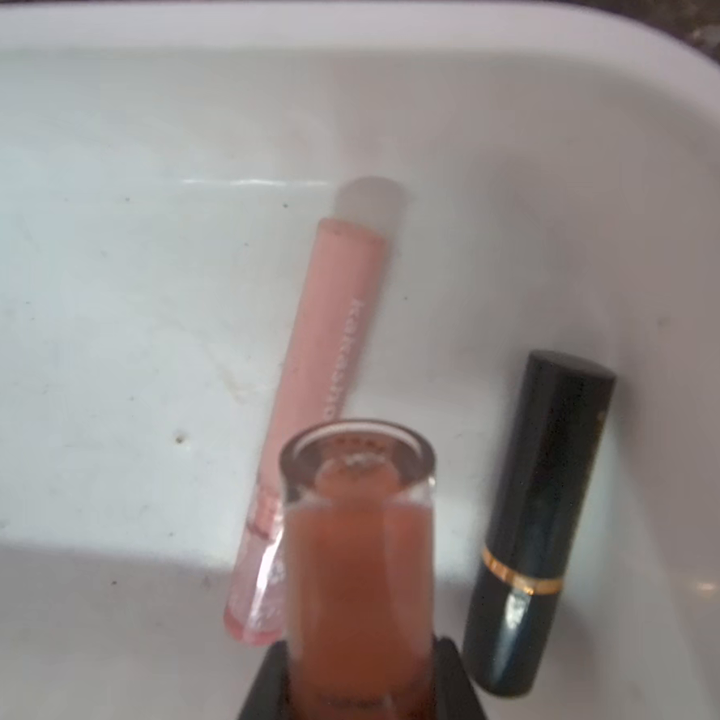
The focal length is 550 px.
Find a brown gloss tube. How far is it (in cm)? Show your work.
Location: (356, 467)
Endpoints: (287, 608), (432, 608)
Apparent size = 432 - 287 = 145 px
Physical size ≈ 2.1 cm
Distance from the camera = focal length · physical size / apparent size = 550 · 2.1 / 145 = 8.0 cm
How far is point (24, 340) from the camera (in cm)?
14.9
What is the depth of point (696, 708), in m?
0.098
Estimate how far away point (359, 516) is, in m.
0.074
